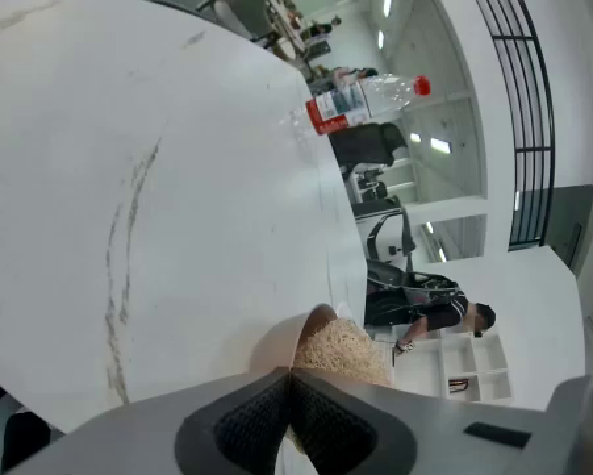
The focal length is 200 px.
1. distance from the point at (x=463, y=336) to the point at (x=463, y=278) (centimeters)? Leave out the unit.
116.6
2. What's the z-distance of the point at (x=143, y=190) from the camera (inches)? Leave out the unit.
3.7
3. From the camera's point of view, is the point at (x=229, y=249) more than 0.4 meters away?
No
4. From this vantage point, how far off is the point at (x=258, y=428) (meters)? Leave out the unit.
0.062
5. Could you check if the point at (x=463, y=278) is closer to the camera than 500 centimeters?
Yes
